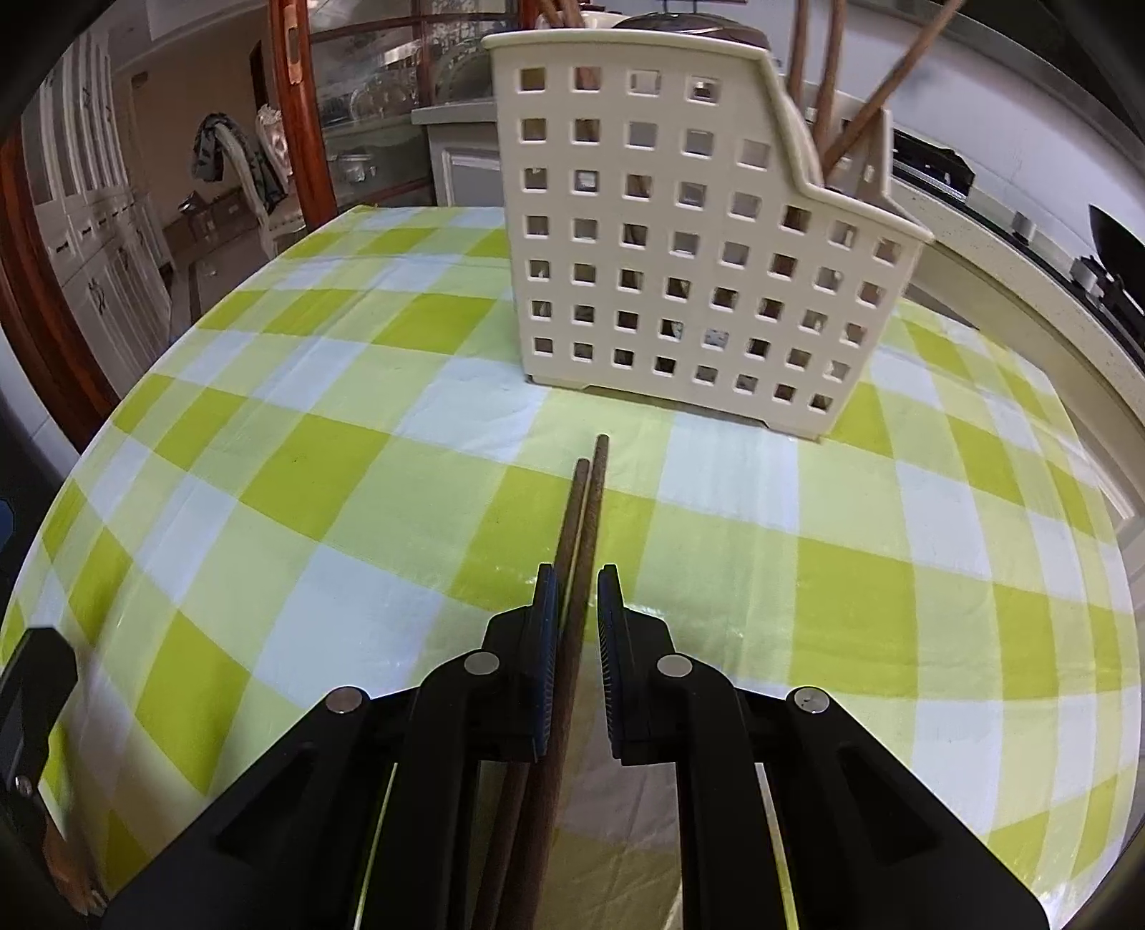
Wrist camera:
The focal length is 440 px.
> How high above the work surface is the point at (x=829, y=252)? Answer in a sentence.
Its height is 8.7 cm.
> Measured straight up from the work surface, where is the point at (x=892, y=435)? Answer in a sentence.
Its height is 0.0 cm.
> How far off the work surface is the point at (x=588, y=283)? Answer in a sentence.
It's 5.5 cm up.
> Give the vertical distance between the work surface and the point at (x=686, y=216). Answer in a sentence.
Its height is 8.7 cm.
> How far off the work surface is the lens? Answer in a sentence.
It's 13.1 cm up.
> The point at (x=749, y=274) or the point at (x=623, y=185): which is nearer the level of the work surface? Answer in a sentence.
The point at (x=749, y=274) is lower.
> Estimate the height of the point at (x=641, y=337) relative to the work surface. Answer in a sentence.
It's 3.6 cm up.
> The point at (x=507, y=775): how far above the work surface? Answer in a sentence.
Its height is 0.0 cm.
